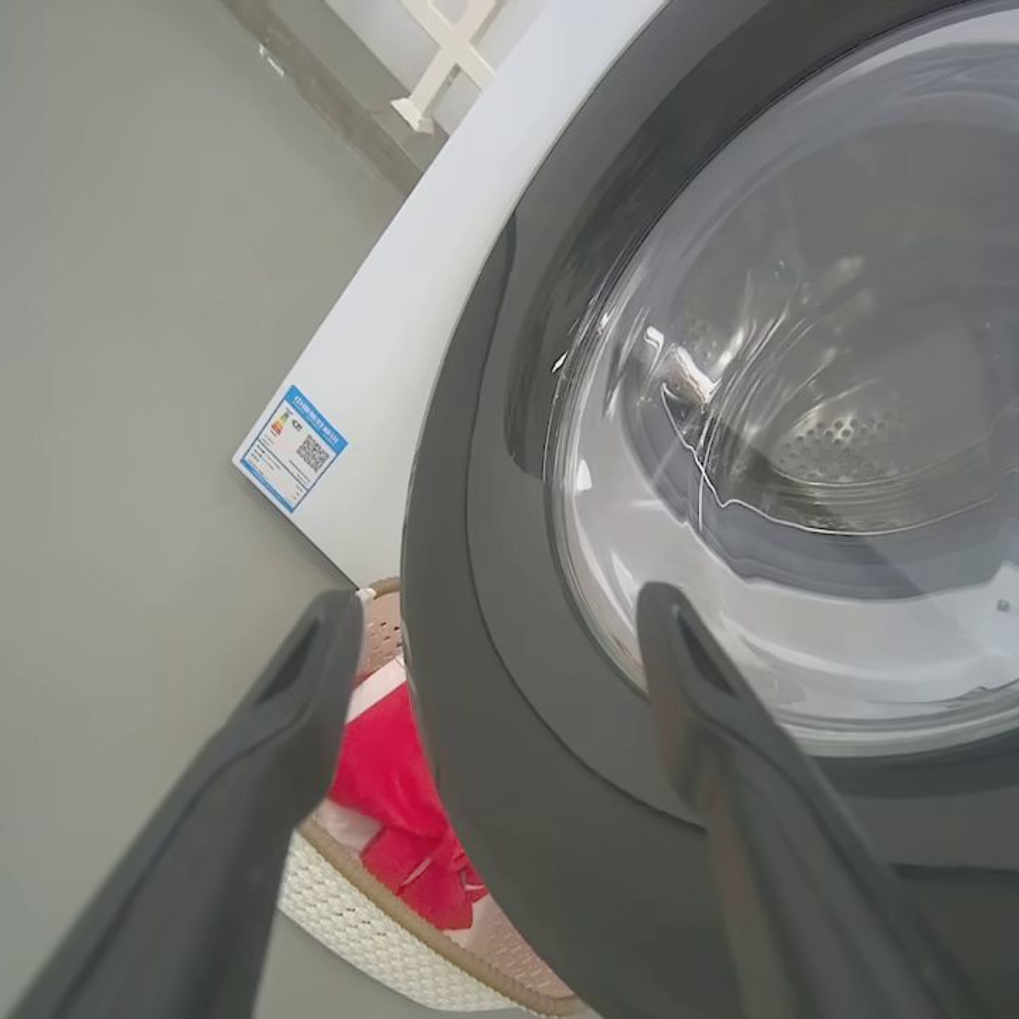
1. Width of the label greater than 10 centimetres?
no
2. What's the distance from my viewpoint to the label?
57.7 centimetres
